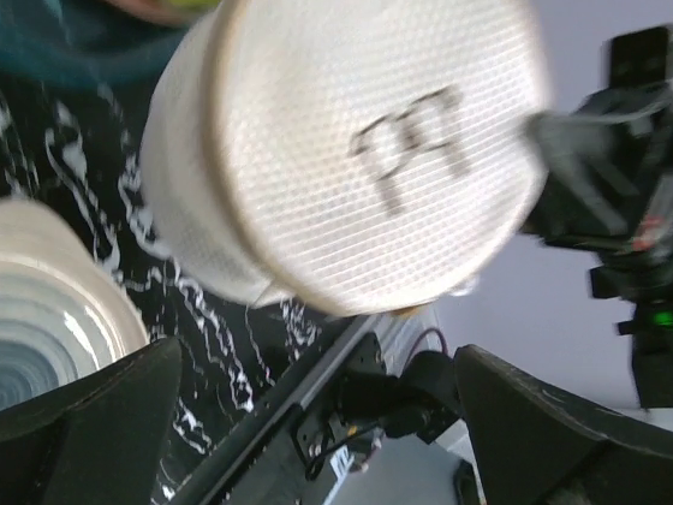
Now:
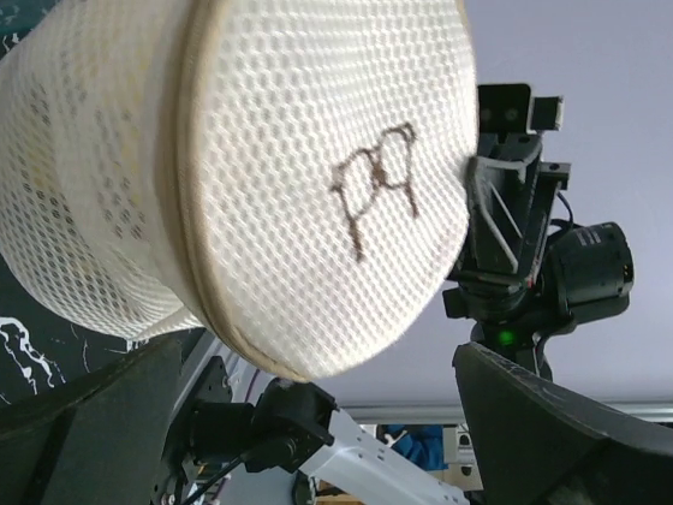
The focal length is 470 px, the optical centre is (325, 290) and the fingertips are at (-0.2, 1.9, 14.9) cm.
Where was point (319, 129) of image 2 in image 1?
[335, 102]
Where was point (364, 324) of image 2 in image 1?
[408, 268]
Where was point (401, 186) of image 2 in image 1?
[442, 147]
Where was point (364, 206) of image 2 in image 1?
[393, 167]
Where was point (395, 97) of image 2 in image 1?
[427, 67]
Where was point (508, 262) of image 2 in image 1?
[602, 222]
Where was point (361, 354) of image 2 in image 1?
[406, 294]
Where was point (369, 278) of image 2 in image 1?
[412, 228]
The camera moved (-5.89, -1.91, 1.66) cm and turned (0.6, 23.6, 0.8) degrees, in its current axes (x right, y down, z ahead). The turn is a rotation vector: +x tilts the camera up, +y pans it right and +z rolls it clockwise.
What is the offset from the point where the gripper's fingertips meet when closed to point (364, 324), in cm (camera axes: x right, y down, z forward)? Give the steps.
Match in image 1: (408, 268)
Lens distortion: small
Without the rotation = (408, 268) rotated by (-0.6, -23.6, -0.8) degrees = (211, 273)
Shift in x = 211 − 364 = -153 px
Pixels from centre = 211 − 325 = -114 px
Depth = (focal length × move right − pixels from centre × move ahead) ÷ shift = (470 × (-5.89) − (-114) × 1.66) ÷ (-153) = (-2768.3 − (-189.24)) ÷ (-153) = -2579.06 ÷ (-153) = 16.9 cm
Right of the camera = (x − centre x) × depth ÷ focal length = (364 − 325) × 16.9 ÷ 470 = 1.4 cm
Down from the camera = (y − centre y) × depth ÷ focal length = (324 − 290) × 16.9 ÷ 470 = 1.2 cm
Offset = (right, down, depth) − fingertips = (1.4, 1.2, 16.9) − (-0.2, 1.9, 14.9) = (1.6, -0.7, 2.0) cm
Between the fingers? no
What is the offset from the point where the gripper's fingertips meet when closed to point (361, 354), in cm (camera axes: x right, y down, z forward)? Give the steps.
Match in image 1: (406, 294)
Lens distortion: small
Without the rotation = (406, 294) rotated by (-0.6, -23.6, -0.8) degrees = (209, 299)
Shift in x = 209 − 361 = -152 px
Pixels from centre = 209 − 325 = -116 px
Depth = (focal length × move right − pixels from centre × move ahead) ÷ shift = (470 × (-5.89) − (-116) × 1.66) ÷ (-152) = (-2768.3 − (-192.56)) ÷ (-152) = -2575.74 ÷ (-152) = 16.9 cm
Right of the camera = (x − centre x) × depth ÷ focal length = (361 − 325) × 16.9 ÷ 470 = 1.3 cm
Down from the camera = (y − centre y) × depth ÷ focal length = (354 − 290) × 16.9 ÷ 470 = 2.3 cm
Offset = (right, down, depth) − fingertips = (1.3, 2.3, 16.9) − (-0.2, 1.9, 14.9) = (1.5, 0.4, 2.0) cm
Between the fingers? no
